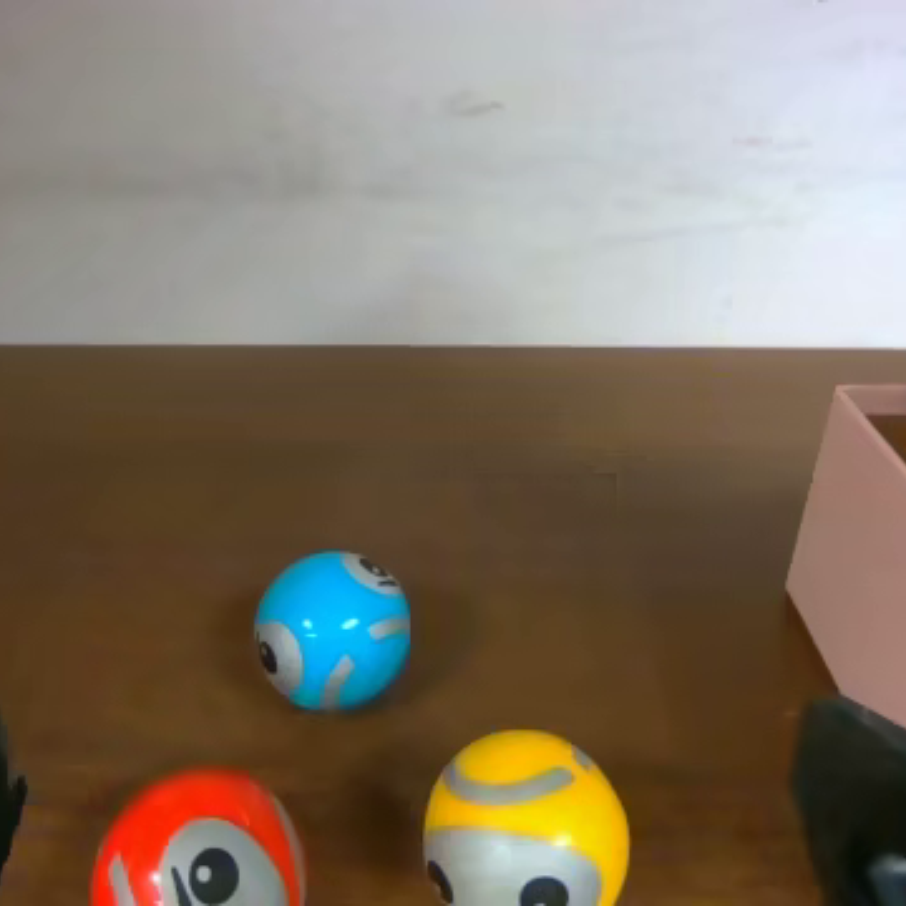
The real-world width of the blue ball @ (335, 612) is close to 0.056 meters.
